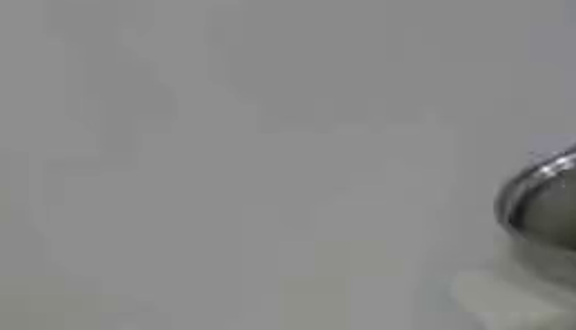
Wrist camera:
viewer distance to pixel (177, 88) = 703 millimetres
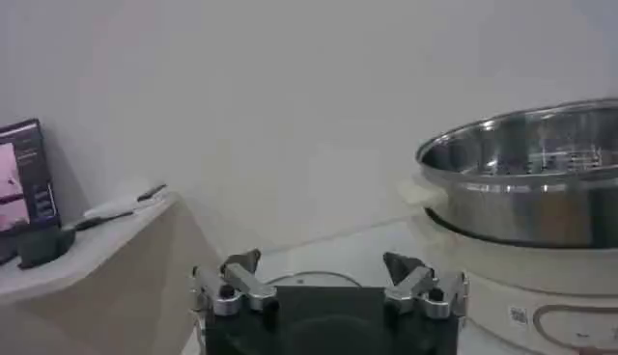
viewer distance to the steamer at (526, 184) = 284 millimetres
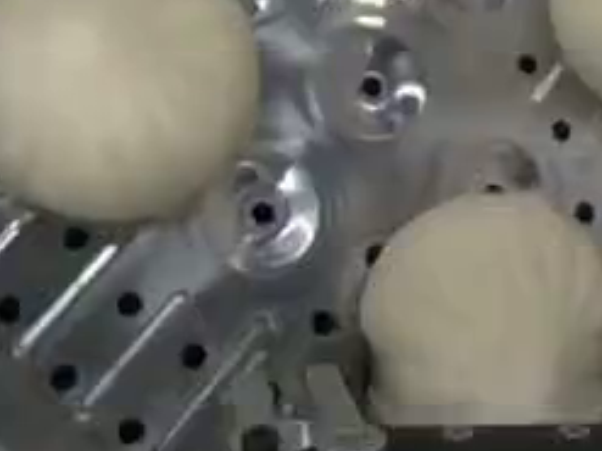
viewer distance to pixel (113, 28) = 199 millimetres
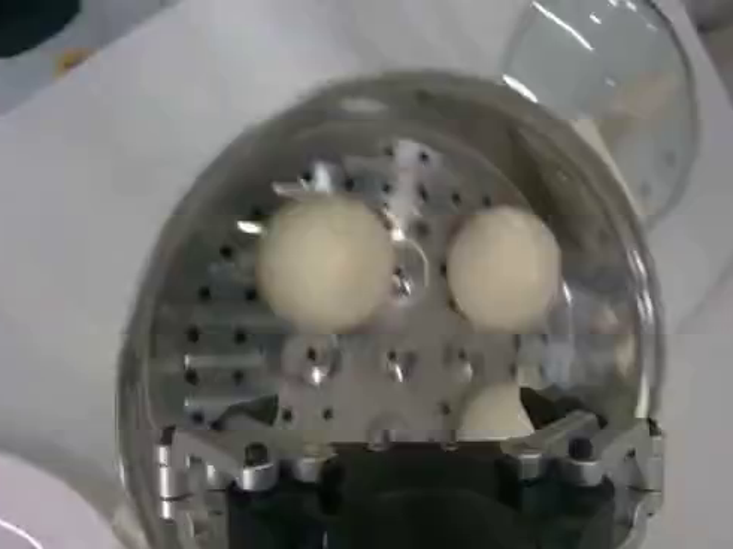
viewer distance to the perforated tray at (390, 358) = 305 millimetres
